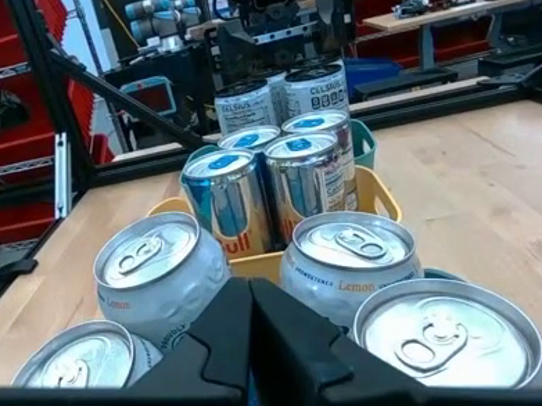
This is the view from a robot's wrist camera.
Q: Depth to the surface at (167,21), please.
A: ~2646 millimetres.
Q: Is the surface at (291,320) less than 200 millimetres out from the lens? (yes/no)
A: Yes.
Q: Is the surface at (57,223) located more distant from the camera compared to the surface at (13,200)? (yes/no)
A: No.
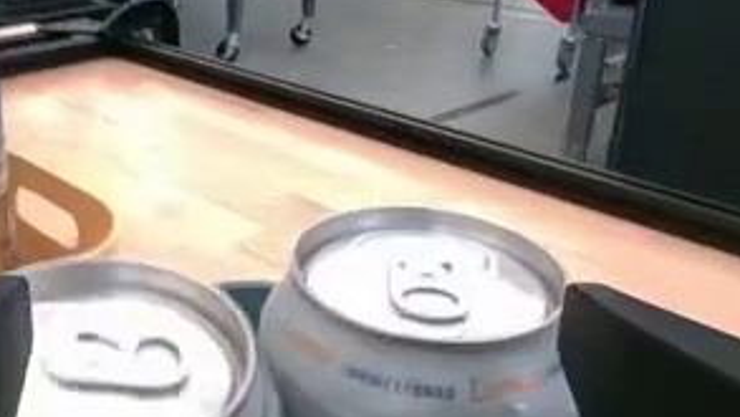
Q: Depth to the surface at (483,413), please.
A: ~163 millimetres.
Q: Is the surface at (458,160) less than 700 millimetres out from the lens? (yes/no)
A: Yes.
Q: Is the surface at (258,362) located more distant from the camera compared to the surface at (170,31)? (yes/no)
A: No.
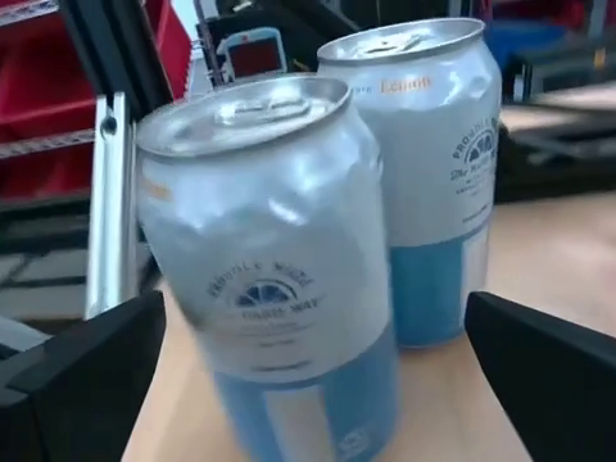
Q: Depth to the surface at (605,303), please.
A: ~192 millimetres.
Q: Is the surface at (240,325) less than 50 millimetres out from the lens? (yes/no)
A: No.
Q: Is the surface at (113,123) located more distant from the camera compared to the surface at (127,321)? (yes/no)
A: Yes.
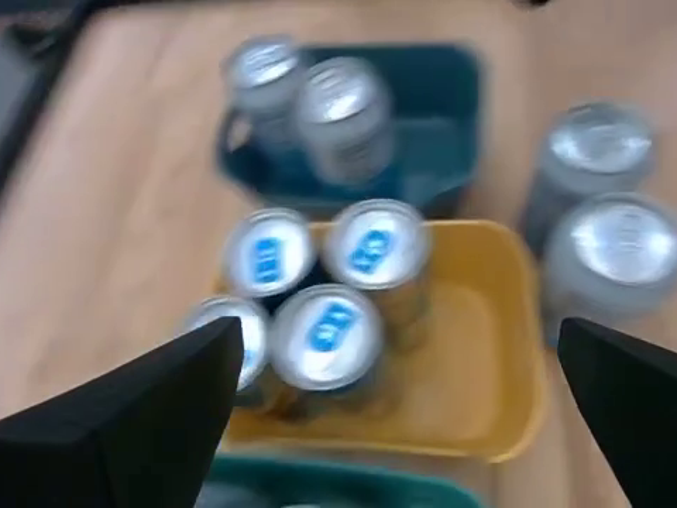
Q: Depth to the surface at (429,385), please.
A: ~322 millimetres.
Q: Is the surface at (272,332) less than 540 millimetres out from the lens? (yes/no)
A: Yes.
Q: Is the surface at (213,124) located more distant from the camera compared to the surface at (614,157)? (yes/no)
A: Yes.
